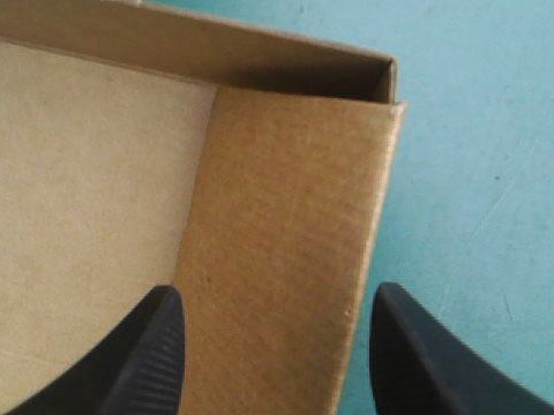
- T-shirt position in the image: not in view
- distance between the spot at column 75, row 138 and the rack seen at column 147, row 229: not in the image
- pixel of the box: column 37, row 180
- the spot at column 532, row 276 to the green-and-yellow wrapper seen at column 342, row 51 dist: not in the image
